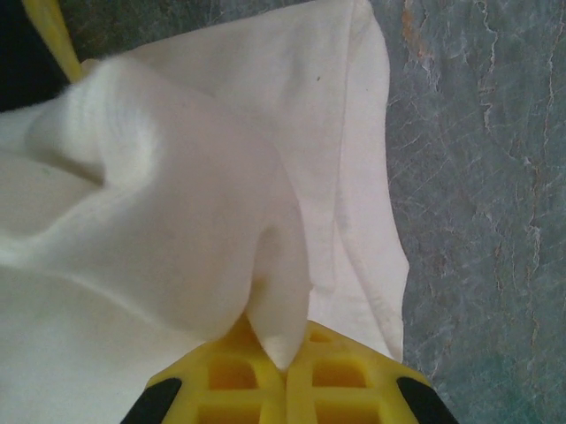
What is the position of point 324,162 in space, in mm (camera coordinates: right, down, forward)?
(17, -21, 157)

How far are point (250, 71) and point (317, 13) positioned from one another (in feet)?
0.119

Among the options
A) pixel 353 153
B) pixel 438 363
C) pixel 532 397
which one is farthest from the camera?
pixel 532 397

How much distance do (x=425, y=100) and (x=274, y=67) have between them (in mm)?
82

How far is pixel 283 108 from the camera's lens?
0.478 feet

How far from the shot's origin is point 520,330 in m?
0.257

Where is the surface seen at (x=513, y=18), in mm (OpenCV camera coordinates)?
(112, -95, 170)

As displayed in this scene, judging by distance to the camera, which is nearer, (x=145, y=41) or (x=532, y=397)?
(x=145, y=41)

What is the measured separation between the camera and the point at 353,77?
15.5cm

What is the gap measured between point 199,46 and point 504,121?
16.5 cm

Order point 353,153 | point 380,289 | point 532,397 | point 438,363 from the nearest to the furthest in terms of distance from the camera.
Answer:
point 353,153 → point 380,289 → point 438,363 → point 532,397

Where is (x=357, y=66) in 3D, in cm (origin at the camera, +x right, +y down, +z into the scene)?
(3.2, -6.4, 15.5)

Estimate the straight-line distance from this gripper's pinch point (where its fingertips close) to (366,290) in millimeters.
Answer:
115

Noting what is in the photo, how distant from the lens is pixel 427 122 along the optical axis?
0.179 metres

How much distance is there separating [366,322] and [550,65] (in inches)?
6.85

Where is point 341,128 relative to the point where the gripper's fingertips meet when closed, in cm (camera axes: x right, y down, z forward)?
(2.4, -7.2, 6.2)

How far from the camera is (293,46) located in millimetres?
142

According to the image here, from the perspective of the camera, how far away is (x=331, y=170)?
16.0 cm

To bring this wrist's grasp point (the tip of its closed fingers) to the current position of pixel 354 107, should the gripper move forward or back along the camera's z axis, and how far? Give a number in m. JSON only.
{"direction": "forward", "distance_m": 0.066}

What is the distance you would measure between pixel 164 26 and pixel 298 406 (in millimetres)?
141

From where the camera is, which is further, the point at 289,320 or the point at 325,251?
the point at 325,251

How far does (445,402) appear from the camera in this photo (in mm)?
267

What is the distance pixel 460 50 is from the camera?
0.169 meters

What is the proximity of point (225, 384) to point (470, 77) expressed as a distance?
0.182 meters

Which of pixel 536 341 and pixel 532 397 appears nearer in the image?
pixel 536 341

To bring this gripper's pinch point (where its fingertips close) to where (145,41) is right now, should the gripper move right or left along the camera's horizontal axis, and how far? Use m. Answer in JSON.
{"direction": "left", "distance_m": 0.057}

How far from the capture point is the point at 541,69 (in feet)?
0.602
